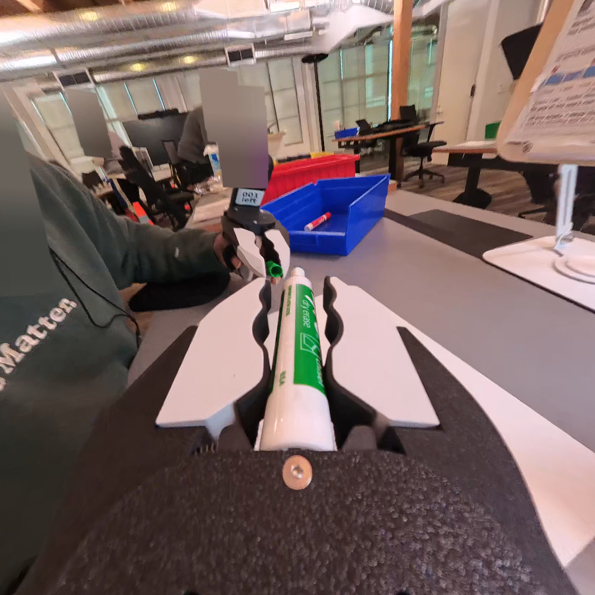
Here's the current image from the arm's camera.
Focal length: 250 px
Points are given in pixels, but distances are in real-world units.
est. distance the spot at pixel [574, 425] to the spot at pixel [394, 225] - 50.2 cm
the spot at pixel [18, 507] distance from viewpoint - 17.3 cm
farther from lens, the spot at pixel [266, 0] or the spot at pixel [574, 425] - The spot at pixel [266, 0]
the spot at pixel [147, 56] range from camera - 439.1 cm
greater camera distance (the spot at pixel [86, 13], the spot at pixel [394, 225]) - The spot at pixel [86, 13]
